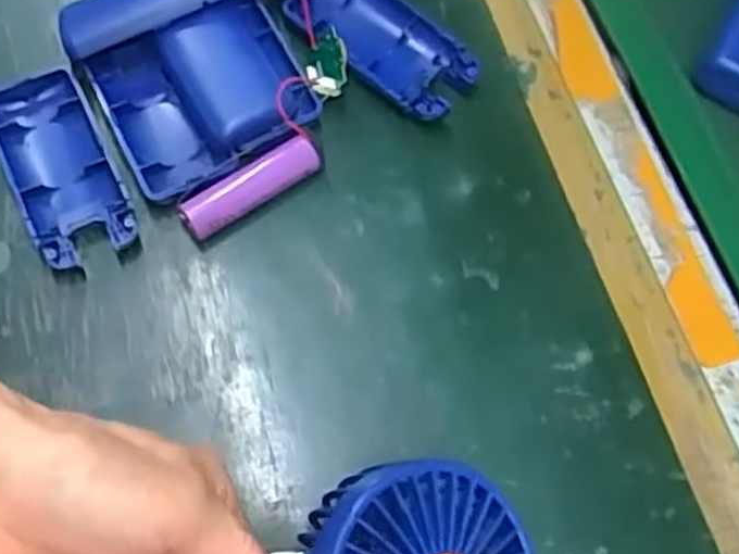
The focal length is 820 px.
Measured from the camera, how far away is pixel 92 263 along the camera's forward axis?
352 millimetres

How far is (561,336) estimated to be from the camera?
1.195 ft

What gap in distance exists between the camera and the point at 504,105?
40.1 centimetres

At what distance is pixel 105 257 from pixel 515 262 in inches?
7.18

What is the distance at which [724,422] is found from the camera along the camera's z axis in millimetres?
360

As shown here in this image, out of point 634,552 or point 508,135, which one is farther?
point 508,135

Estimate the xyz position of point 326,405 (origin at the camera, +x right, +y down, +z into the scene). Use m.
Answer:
(-0.018, 0.054, 0.342)

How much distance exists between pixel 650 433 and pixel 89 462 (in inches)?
9.35

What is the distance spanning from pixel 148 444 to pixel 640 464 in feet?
0.694

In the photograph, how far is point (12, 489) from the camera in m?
0.227

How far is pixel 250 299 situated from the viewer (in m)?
0.358

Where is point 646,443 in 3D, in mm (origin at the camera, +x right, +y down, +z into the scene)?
(116, 70, 358)

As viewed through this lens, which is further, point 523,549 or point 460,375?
point 460,375

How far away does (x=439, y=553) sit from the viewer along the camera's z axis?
0.281m

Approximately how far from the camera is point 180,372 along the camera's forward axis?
0.346m

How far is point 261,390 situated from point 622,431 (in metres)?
0.154

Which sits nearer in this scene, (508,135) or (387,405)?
(387,405)

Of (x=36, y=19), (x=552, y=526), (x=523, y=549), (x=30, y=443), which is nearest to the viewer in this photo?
(x=30, y=443)

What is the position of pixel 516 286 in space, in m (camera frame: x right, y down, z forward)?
(0.065, 0.004, 0.369)

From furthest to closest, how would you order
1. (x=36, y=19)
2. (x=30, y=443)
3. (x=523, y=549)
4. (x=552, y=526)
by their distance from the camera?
(x=36, y=19), (x=552, y=526), (x=523, y=549), (x=30, y=443)

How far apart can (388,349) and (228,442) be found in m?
0.078

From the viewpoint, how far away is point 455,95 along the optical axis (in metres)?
0.395

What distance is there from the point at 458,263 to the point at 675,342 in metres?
0.100
